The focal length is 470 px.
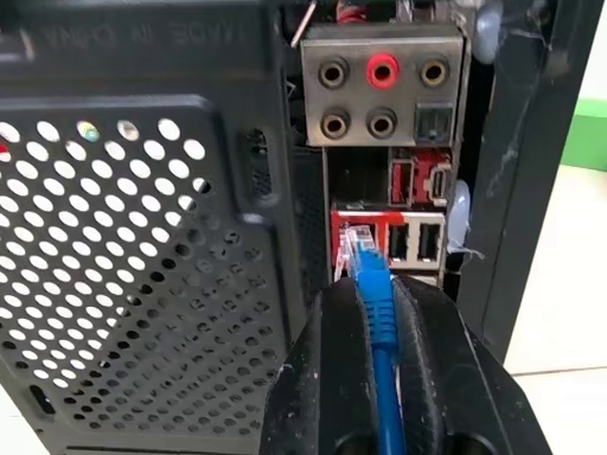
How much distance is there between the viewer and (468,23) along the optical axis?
4.20 inches

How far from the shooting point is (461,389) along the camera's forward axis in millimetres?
60

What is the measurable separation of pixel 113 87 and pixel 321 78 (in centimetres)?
5.1

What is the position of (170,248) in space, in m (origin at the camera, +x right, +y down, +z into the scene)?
(-0.040, 0.006, 0.143)

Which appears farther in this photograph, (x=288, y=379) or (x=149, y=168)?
(x=149, y=168)

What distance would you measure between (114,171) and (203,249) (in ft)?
0.107

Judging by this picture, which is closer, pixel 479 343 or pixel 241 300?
pixel 479 343

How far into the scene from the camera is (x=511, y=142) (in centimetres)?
11.6

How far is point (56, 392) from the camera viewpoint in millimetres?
187

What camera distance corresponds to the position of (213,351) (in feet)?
0.548

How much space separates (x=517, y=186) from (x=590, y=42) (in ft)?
0.123

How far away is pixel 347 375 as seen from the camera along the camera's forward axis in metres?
0.064

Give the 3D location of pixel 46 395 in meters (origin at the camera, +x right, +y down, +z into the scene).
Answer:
(-0.103, 0.068, 0.189)

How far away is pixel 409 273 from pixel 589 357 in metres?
0.167

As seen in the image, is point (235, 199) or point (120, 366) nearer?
point (235, 199)

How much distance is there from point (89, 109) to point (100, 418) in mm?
135

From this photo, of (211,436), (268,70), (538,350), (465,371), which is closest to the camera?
(465,371)

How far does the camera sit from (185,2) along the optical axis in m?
0.105

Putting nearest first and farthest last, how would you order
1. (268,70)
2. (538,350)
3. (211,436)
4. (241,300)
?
(268,70) < (241,300) < (211,436) < (538,350)

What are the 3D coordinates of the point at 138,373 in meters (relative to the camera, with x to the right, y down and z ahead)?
(-0.062, 0.055, 0.177)

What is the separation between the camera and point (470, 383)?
6.1 centimetres

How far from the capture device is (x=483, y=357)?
65 millimetres

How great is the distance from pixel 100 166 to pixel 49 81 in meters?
0.023
